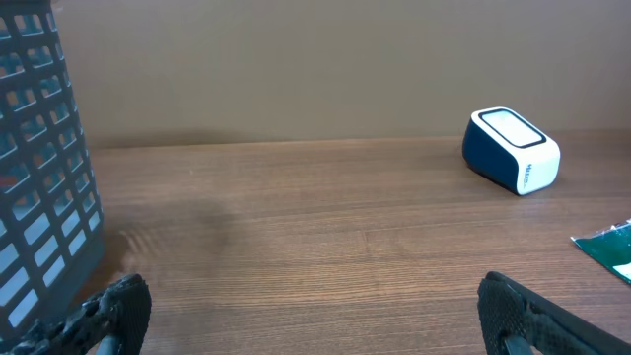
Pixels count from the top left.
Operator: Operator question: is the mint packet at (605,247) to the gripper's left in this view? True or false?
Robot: False.
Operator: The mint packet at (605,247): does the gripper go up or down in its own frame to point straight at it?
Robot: Move down.
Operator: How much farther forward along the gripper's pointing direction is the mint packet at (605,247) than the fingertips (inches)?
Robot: The mint packet at (605,247): 8.2 inches.
